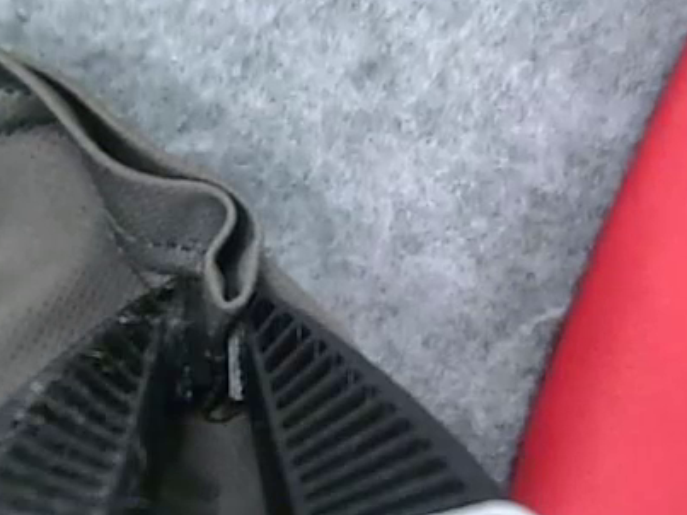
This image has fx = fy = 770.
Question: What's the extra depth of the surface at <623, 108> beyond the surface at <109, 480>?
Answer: 4.8 centimeters

